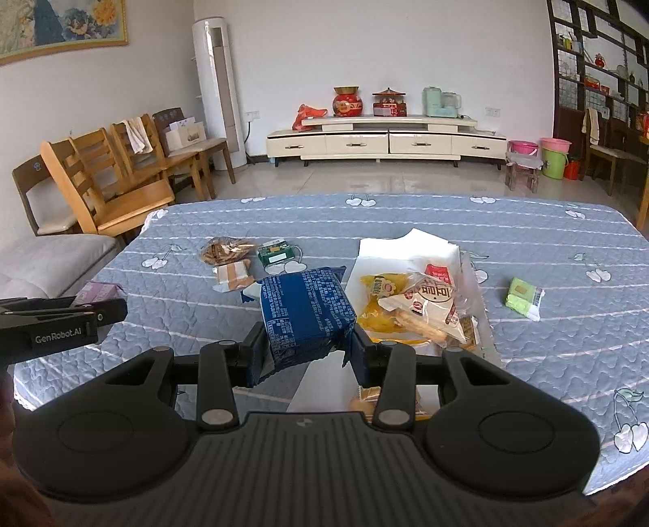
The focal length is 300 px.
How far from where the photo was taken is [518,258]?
1.356 feet

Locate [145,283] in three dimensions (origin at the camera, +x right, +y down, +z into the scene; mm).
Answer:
(-294, 34, 470)

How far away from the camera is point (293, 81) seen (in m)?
2.480

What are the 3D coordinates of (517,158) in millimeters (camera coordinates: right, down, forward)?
(1510, -790, 1801)

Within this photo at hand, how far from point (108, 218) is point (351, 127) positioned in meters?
2.118

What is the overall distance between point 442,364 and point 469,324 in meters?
0.223

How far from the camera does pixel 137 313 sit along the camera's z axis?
0.402 m

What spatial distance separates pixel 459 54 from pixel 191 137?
244.7cm

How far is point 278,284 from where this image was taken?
5.29 inches

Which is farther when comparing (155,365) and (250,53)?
(250,53)

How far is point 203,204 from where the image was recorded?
2.494 ft

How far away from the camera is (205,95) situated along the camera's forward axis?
239.0 cm

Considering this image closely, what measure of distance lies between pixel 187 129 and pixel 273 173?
89.2 cm

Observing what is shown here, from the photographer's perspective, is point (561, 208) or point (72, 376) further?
point (561, 208)

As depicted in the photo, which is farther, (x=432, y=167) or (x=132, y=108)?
(x=432, y=167)

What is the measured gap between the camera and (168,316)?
390mm

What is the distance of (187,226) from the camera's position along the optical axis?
0.654 metres
